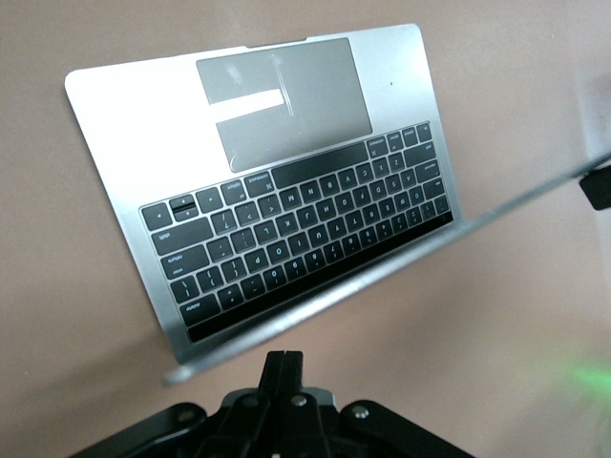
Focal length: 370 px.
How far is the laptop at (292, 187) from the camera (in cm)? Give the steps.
Physical size ≈ 22.0 cm
Edges: (237, 48), (338, 300)
Size in the image = √((338 - 237)² + (300 - 48)²) = 271 px
Depth = focal length · physical size / size in the image = 370 · 22.0 / 271 = 30.0 cm
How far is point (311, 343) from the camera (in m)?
0.32
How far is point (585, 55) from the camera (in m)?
0.48
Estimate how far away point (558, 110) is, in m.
0.46
